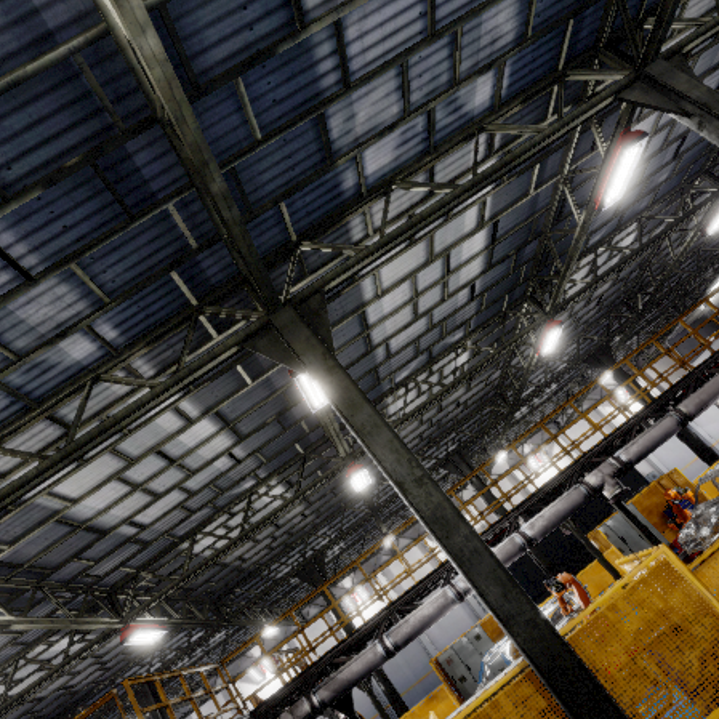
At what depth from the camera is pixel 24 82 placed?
5140mm

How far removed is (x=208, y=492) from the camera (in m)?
13.3

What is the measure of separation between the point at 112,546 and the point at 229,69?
11006mm

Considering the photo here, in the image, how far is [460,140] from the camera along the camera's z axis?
30.3 ft

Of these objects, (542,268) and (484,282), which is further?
(542,268)

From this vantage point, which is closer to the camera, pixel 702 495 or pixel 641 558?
pixel 641 558

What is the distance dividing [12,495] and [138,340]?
2.85 metres

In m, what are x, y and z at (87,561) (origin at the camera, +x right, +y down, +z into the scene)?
(-6.56, 4.90, 11.88)

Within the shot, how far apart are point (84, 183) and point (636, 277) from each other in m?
22.7

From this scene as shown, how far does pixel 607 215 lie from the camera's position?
1604cm

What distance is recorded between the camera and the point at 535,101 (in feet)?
33.0

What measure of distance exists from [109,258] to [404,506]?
24.5 metres

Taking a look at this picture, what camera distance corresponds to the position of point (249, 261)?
6.77 m

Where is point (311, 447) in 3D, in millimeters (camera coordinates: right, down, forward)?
(-1416, 2670, 14960)

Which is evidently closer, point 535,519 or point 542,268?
point 535,519

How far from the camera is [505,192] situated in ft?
38.2

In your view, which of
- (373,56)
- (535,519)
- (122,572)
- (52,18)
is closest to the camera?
(52,18)

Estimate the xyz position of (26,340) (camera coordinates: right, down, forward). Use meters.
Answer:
(-4.49, -0.22, 6.97)

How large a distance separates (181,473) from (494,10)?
10.5 m

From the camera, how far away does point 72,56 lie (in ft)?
17.0

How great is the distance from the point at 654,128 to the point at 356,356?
9.47 metres

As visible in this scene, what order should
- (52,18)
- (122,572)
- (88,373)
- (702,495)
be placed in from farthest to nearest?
(702,495)
(122,572)
(88,373)
(52,18)

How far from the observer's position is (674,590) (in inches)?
255
